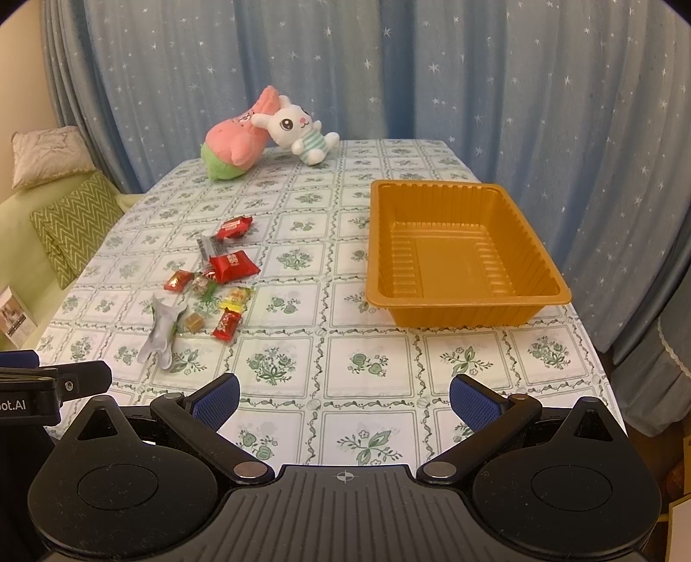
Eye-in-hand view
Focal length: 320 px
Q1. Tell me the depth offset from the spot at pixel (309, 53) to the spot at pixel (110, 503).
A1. -719 mm

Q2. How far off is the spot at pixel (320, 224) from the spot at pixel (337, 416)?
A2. 326 mm

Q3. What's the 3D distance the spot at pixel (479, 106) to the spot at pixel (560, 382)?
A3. 835 mm

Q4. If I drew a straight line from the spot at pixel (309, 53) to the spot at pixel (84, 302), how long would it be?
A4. 876 mm

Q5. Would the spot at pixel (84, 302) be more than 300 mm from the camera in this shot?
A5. yep

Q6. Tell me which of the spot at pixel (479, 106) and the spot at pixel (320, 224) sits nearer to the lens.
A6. the spot at pixel (320, 224)

